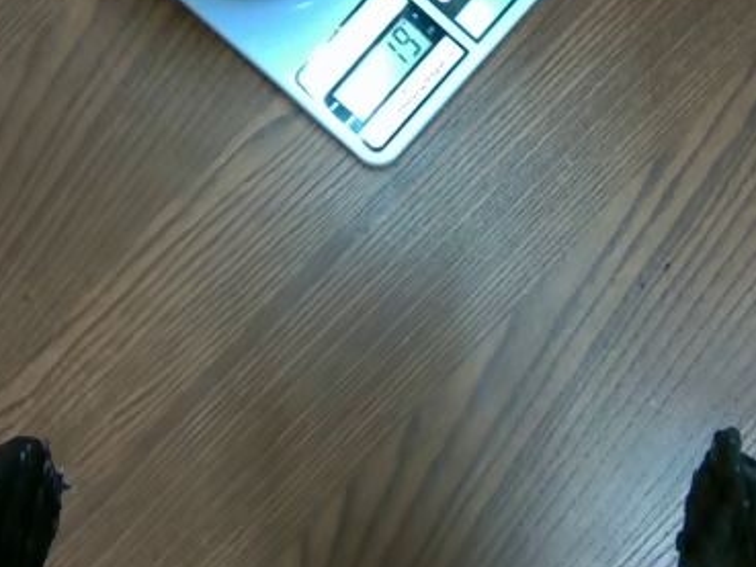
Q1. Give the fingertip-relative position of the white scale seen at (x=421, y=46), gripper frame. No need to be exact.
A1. right by 2 centimetres, up by 1 centimetre, forward by 26 centimetres

